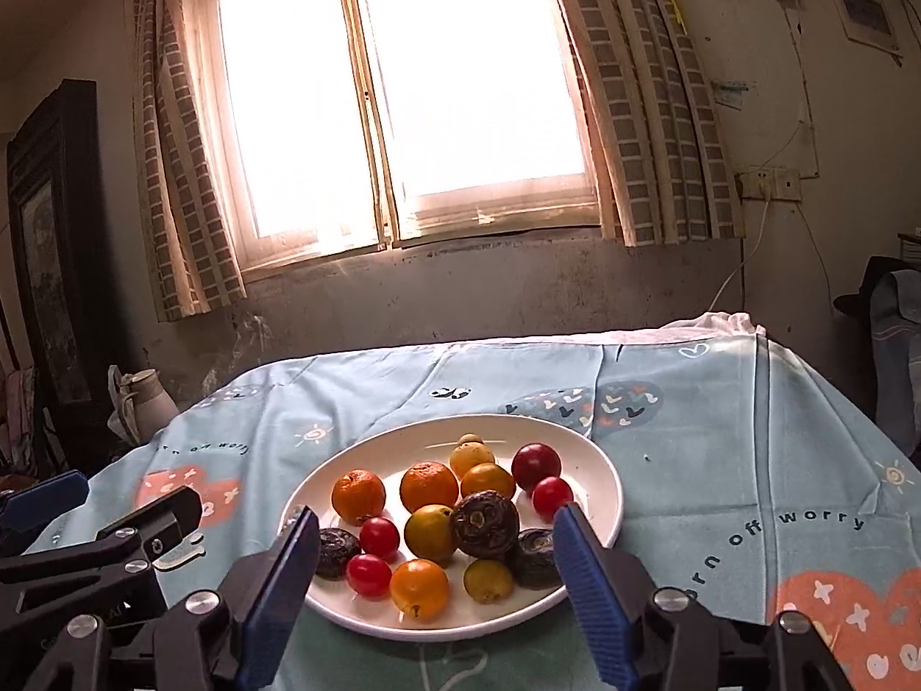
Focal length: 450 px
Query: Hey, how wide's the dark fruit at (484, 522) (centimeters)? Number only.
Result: 4.1
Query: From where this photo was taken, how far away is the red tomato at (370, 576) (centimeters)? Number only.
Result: 27.0
